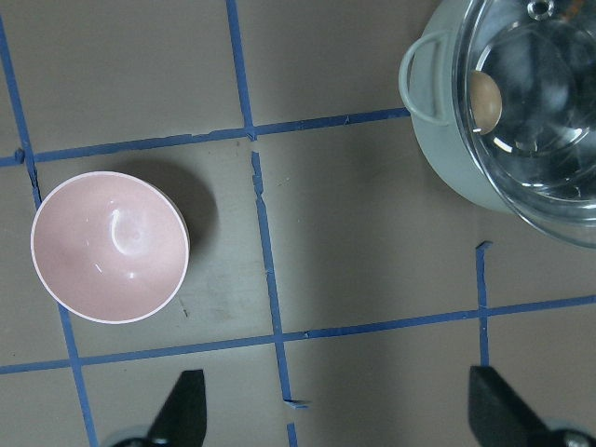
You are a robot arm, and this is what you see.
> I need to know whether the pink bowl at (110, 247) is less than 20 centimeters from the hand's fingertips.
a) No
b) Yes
a)
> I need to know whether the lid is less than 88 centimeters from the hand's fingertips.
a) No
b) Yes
b)
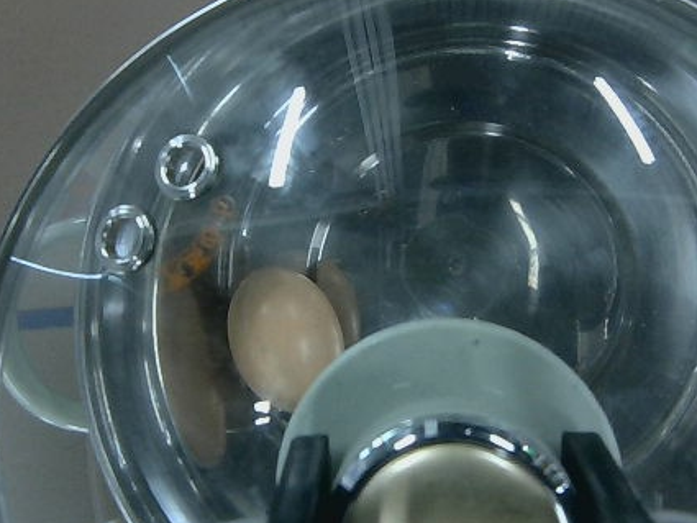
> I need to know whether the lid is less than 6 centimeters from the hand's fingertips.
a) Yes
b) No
b)
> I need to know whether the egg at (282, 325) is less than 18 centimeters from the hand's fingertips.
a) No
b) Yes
b)
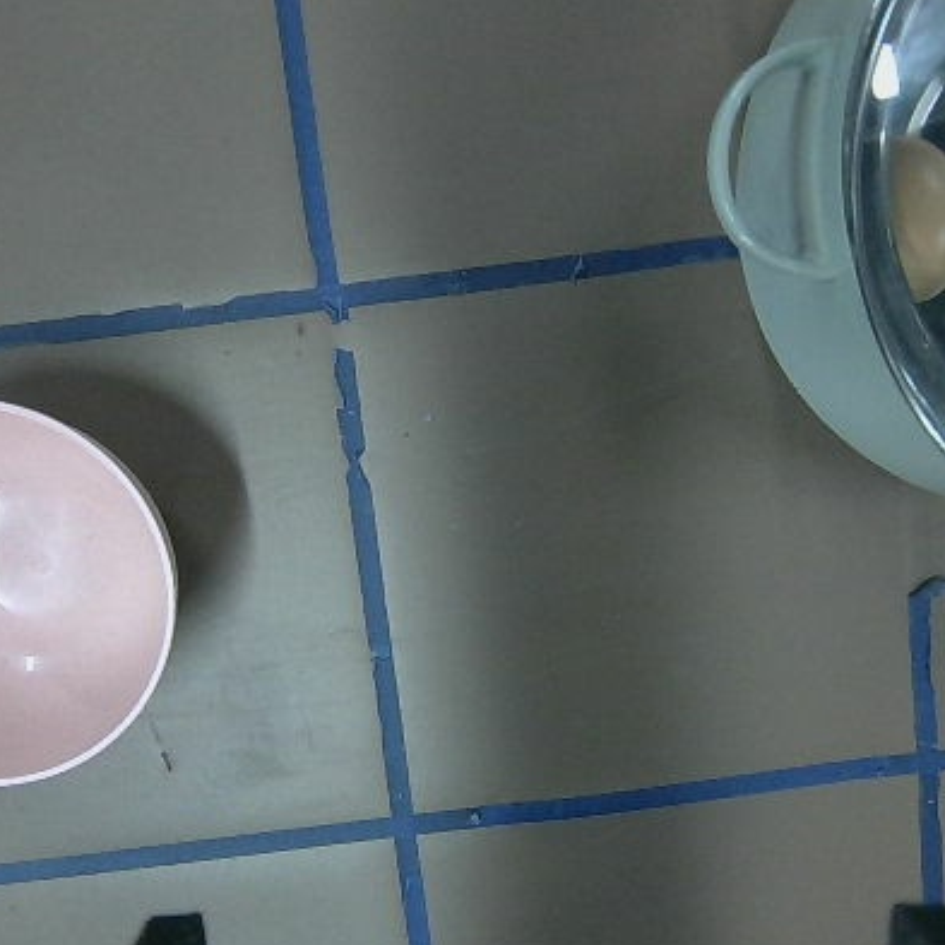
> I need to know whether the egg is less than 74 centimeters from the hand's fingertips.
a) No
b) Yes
b)
